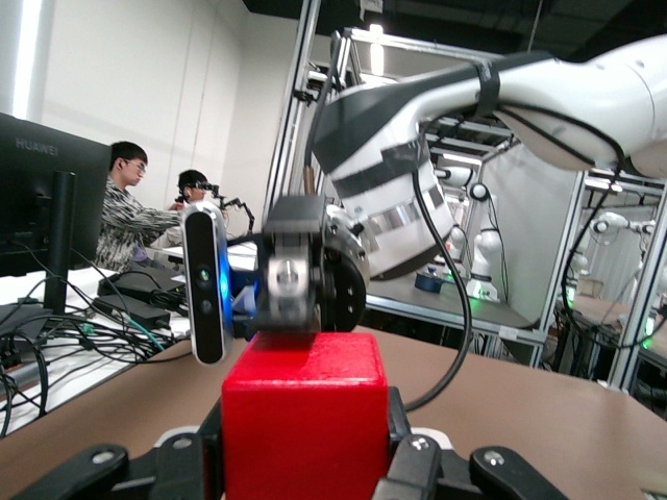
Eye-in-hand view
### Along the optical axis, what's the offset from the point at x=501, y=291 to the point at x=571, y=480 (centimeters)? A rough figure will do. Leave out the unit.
-180

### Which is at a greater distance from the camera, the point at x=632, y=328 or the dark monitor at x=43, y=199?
point at x=632, y=328

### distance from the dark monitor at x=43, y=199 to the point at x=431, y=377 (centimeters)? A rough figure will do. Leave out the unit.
99

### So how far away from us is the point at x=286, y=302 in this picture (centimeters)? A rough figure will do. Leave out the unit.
15

